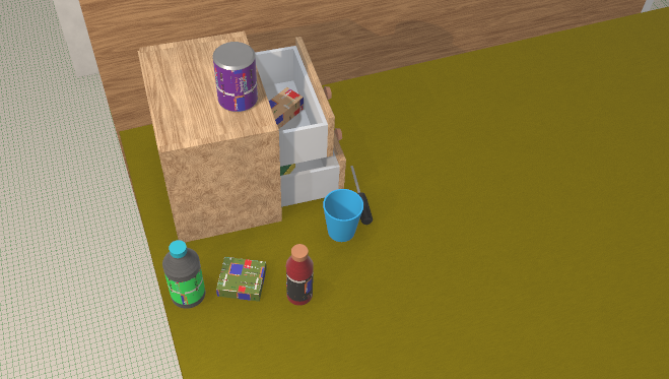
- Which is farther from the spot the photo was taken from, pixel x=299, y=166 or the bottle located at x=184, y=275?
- Pixel x=299, y=166.
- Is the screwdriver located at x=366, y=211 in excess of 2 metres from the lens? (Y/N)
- N.
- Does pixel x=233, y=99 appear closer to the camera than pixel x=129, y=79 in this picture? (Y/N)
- Y.
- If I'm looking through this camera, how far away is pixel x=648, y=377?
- 1.4 metres.
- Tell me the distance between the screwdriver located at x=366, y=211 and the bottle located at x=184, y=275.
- 0.4 metres.
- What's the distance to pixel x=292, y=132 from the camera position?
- 1.4 metres.
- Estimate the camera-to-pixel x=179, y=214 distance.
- 1.4 metres.
